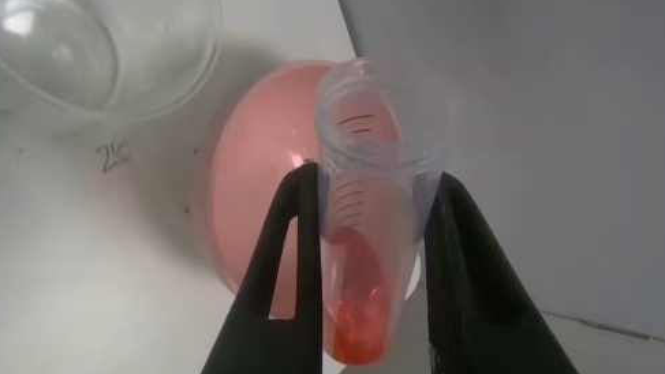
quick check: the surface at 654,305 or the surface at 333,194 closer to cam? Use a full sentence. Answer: Of the surface at 654,305 and the surface at 333,194, nearest the camera position is the surface at 333,194.
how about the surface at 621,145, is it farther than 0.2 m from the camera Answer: Yes
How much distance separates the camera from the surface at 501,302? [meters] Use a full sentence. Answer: The camera's distance to the surface at 501,302 comes out to 0.084 m.
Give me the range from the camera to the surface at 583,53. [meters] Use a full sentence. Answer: Relative to the camera, the surface at 583,53 sits at a depth of 0.256 m.
